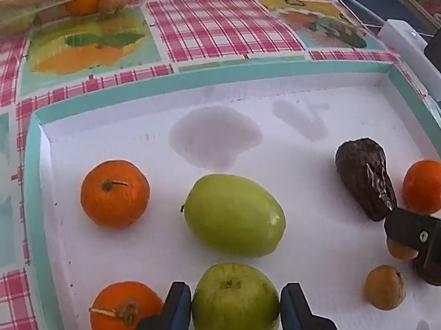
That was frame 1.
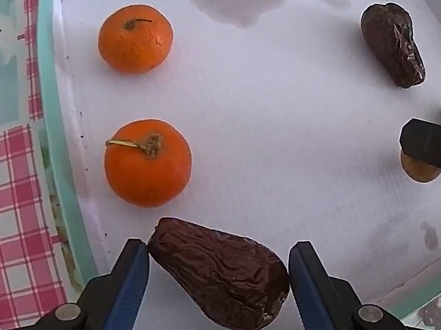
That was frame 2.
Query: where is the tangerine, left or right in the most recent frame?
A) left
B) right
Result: A)
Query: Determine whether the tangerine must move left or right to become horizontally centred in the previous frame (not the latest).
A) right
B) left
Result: B)
